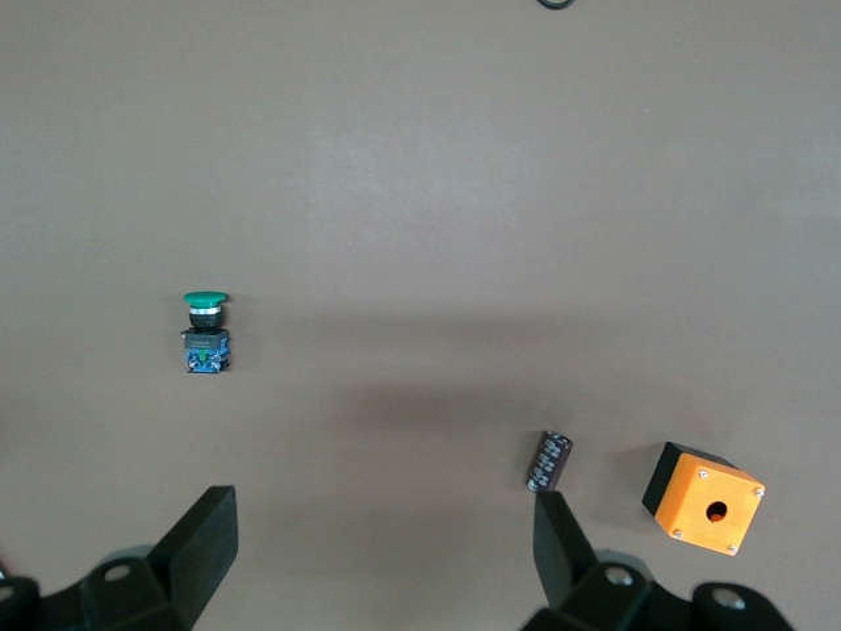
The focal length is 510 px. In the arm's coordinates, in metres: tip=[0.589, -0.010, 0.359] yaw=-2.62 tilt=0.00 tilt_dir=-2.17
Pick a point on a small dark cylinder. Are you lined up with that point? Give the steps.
Small dark cylinder: at (549, 462)
Spot straight below the gripper: (408, 335)
Offset right in the image ≈ 0.142 m
Offset up in the image ≈ -0.130 m
Image right, in the arm's axes = (cos(yaw), sin(yaw)) = (cos(-2.62), sin(-2.62)) = (-0.867, -0.498)
Image up, in the arm's axes = (-sin(yaw), cos(yaw)) = (0.498, -0.867)
Move = offset right × image right + offset up × image up = 0.142 × (-0.867, -0.498) + (-0.130) × (0.498, -0.867) = (-0.188, 0.042) m
Target = tip + move = (0.589, -0.010) + (-0.188, 0.042) = (0.401, 0.032) m
Distance to move = √((-0.188)² + 0.042²) = 0.193 m
Lined up (within 0.02 m)? 0.193 ≥ 0.02, so no
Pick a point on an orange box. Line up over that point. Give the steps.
Orange box: at (704, 497)
Spot straight below the gripper: (408, 335)
Offset right in the image ≈ 0.284 m
Offset up in the image ≈ -0.155 m
Image right, in the arm's axes = (cos(yaw), sin(yaw)) = (cos(-2.62), sin(-2.62)) = (-0.867, -0.498)
Image up, in the arm's axes = (-sin(yaw), cos(yaw)) = (0.498, -0.867)
Move = offset right × image right + offset up × image up = 0.284 × (-0.867, -0.498) + (-0.155) × (0.498, -0.867) = (-0.323, -0.007) m
Target = tip + move = (0.589, -0.010) + (-0.323, -0.007) = (0.266, -0.017) m
Distance to move = √((-0.323)² + (-0.007)²) = 0.323 m
Lined up to begin with (within 0.02 m)? 0.323 ≥ 0.02, so no
